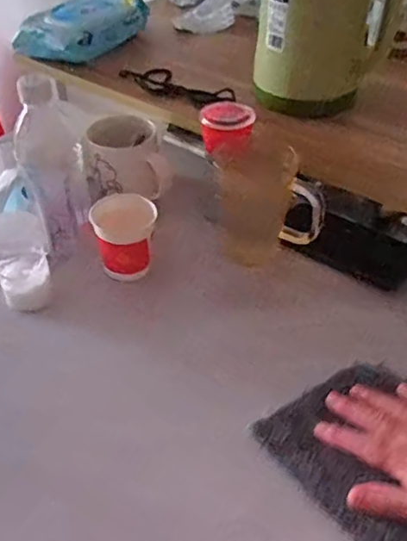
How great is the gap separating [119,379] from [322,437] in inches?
7.92

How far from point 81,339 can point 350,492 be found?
0.976 feet

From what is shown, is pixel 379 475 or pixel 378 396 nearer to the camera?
pixel 379 475

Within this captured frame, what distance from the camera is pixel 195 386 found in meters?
0.56

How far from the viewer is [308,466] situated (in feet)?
1.48

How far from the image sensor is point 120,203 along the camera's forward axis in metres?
0.62

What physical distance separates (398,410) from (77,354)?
301mm

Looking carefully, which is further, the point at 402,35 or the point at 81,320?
the point at 402,35

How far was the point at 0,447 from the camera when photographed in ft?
1.53

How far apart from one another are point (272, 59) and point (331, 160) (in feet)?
0.48

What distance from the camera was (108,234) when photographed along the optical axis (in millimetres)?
604

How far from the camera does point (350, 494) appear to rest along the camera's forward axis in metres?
0.43

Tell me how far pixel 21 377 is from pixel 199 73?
22.77 inches

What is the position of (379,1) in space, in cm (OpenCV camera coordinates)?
(21.7, -33.0, 76.2)

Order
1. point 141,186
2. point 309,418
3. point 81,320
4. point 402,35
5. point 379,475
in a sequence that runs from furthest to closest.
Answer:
point 402,35 > point 141,186 > point 81,320 > point 309,418 > point 379,475

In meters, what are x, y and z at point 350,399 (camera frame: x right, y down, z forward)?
(0.127, 0.112, 0.497)

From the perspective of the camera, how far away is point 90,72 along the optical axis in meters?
0.88

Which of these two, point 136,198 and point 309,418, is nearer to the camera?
point 309,418

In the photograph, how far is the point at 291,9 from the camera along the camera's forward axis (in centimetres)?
70.2

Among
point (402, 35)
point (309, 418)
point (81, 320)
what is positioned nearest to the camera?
point (309, 418)

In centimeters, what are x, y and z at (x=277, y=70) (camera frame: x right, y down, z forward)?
(9.0, -24.4, 74.3)

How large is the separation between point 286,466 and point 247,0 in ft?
2.78

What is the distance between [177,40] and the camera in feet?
3.29
